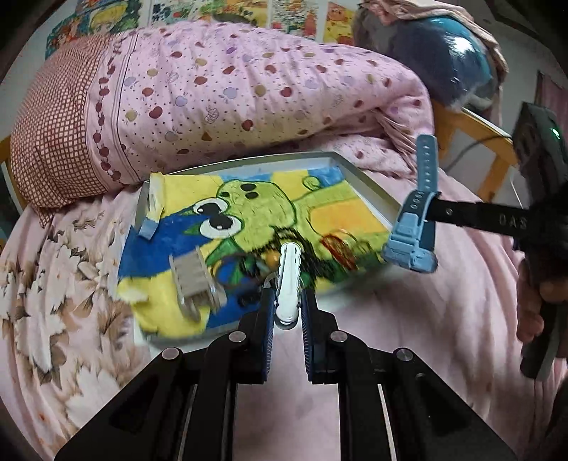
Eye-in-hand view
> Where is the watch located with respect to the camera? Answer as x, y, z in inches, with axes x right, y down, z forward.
[3.5, -0.3, 5.3]
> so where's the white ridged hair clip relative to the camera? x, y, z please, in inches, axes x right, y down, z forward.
[0.1, 0.9, 5.0]
